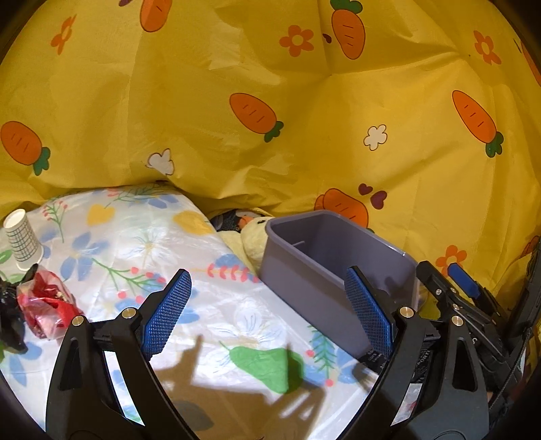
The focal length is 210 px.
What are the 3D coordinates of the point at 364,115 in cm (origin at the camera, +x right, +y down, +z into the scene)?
(24.0, -24.8, 42.6)

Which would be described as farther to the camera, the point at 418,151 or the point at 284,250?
the point at 418,151

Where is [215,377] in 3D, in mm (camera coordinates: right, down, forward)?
(-53, 162, 154)

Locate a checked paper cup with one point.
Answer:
(22, 238)

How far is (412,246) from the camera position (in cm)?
41.2

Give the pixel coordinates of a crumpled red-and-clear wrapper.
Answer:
(47, 304)

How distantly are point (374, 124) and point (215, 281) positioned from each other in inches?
18.68

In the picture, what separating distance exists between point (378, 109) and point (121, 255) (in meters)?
0.595

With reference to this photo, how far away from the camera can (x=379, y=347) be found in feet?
0.213

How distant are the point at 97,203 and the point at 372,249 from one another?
0.556 m

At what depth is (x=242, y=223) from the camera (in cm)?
49.4

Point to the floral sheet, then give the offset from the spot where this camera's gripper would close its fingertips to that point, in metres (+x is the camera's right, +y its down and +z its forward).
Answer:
[152, 257], offset (-0.167, 0.025, 0.131)

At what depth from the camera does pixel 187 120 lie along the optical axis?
1.189 ft

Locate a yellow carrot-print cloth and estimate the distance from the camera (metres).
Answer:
(304, 101), 0.487 metres

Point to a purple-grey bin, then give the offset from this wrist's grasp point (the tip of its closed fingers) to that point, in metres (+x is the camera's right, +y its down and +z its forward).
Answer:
[325,270], offset (0.063, 0.025, 0.083)

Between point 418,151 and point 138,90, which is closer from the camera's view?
point 138,90

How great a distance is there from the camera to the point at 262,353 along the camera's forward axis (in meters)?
0.193

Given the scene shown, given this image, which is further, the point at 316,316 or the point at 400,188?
the point at 400,188

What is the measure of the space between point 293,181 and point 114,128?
1.582 ft

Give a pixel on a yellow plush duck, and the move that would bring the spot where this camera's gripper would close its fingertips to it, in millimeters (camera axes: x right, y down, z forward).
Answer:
[254,233], offset (-29, 3, 304)

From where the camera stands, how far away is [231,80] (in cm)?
38.5

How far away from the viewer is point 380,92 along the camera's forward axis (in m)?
0.381

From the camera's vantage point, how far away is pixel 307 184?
57.4 centimetres
